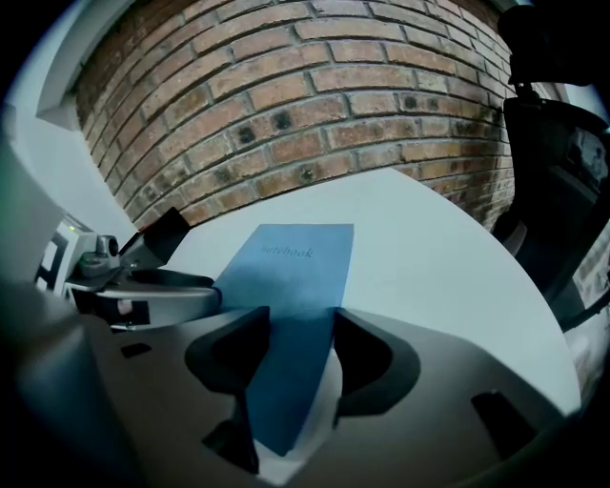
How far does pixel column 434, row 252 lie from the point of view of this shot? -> 0.117 m
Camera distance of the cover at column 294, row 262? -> 0.131 m
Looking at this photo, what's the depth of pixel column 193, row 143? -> 0.228 m
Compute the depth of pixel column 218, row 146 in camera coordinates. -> 0.243 m
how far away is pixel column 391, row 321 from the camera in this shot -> 0.062 m
